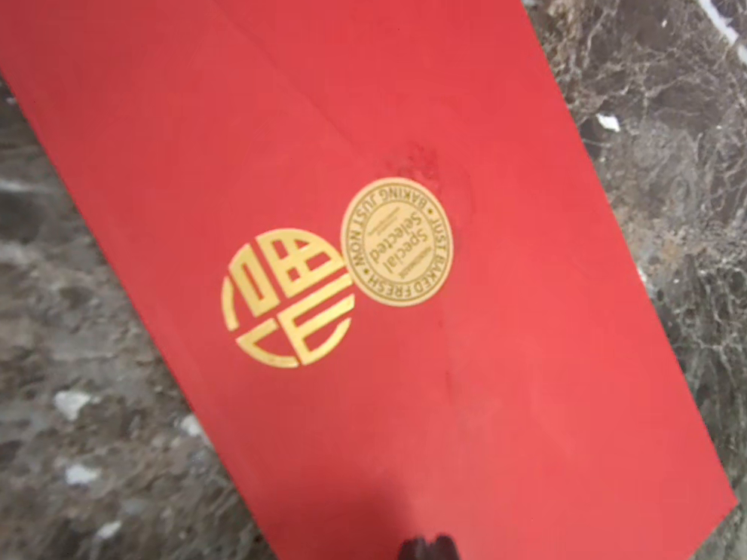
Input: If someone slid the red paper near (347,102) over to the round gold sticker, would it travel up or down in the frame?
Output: Down
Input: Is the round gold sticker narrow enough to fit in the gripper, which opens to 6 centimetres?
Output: Yep
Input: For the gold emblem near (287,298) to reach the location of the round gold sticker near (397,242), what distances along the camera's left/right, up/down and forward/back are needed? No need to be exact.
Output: Right by 2 centimetres / up by 1 centimetre / forward by 1 centimetre
